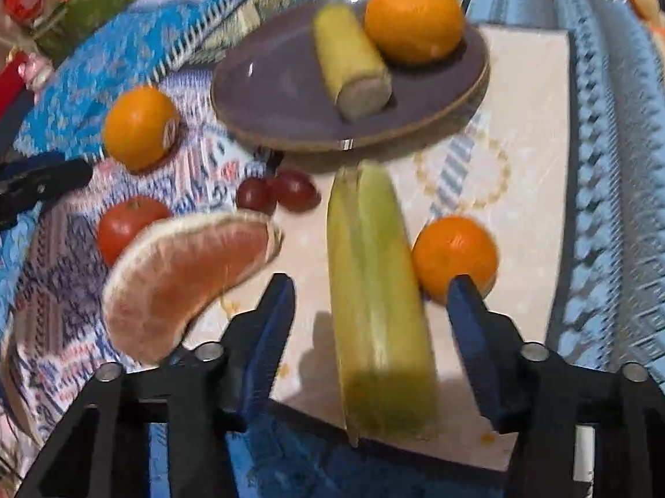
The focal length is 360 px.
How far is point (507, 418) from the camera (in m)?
0.061
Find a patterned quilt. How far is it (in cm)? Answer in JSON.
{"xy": [610, 92], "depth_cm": 19.5}
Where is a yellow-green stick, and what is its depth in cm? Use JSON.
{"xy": [353, 63], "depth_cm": 18.8}
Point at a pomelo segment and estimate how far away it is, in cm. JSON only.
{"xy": [183, 277], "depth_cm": 14.5}
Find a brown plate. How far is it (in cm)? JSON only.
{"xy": [275, 86], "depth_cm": 23.6}
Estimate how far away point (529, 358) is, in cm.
7.1
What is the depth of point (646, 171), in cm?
16.5
